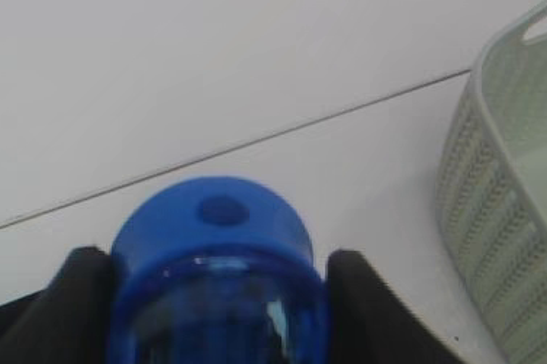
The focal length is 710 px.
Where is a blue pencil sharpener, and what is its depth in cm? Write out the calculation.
Location: (221, 309)
Opposite edges: (118, 294), (327, 302)
Size in pixels = √((327 − 118)² + (302 − 294)²) = 209 px
Real size ≈ 3.1 cm
Depth = focal length × real size / size in pixels = 710 × 3.1 / 209 = 10.5 cm
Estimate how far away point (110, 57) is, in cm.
35.3
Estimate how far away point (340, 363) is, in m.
0.101
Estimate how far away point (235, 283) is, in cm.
10.1
